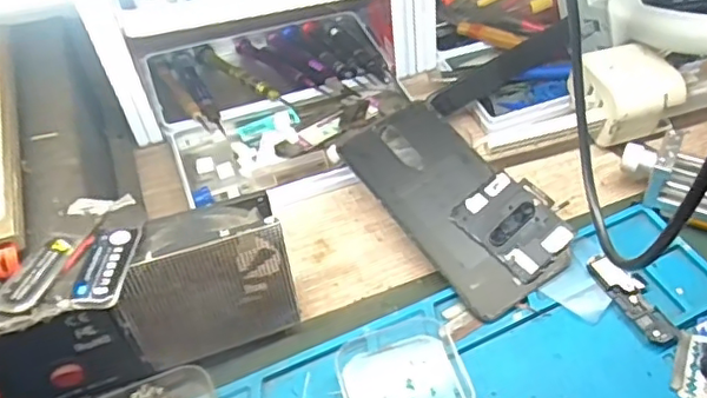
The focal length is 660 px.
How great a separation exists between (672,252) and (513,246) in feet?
0.343

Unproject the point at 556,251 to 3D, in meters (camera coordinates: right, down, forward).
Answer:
(0.125, 0.032, 0.388)

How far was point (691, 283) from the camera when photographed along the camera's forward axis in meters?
0.373

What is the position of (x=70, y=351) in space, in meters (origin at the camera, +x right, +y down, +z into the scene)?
(-0.124, 0.069, 0.322)

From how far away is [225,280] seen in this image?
34.6 cm

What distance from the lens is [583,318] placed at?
36.6 cm

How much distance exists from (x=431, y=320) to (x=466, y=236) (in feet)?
0.199

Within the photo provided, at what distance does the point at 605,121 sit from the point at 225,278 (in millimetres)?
283

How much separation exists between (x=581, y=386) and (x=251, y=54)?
394 millimetres

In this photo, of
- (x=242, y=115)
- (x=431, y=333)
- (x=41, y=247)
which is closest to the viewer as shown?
(x=41, y=247)

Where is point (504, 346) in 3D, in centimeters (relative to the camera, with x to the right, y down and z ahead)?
(8.5, 8.3, 36.0)

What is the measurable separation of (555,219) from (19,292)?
28.2 centimetres

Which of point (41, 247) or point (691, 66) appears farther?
point (691, 66)

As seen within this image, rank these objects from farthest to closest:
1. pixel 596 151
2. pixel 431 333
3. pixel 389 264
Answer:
pixel 596 151
pixel 389 264
pixel 431 333

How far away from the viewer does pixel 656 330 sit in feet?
1.141

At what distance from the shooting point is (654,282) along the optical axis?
37.6 cm

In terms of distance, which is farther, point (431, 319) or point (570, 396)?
point (431, 319)

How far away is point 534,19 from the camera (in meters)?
0.562

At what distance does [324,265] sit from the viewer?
1.394ft

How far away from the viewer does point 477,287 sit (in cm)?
38.4

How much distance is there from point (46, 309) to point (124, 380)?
64mm

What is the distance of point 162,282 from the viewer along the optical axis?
1.094ft

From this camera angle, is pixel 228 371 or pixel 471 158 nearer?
pixel 228 371
